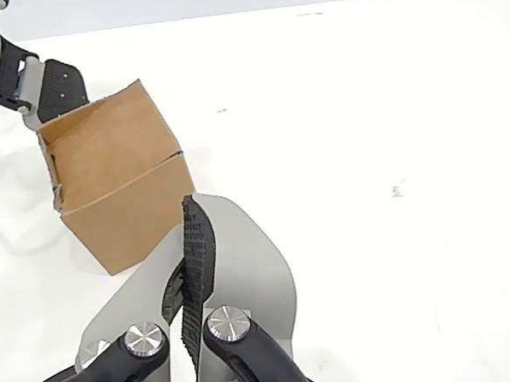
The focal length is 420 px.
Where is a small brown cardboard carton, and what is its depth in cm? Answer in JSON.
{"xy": [117, 168], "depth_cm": 25.6}
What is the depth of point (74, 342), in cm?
28.1
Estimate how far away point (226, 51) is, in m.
0.40
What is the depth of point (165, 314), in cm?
10.2
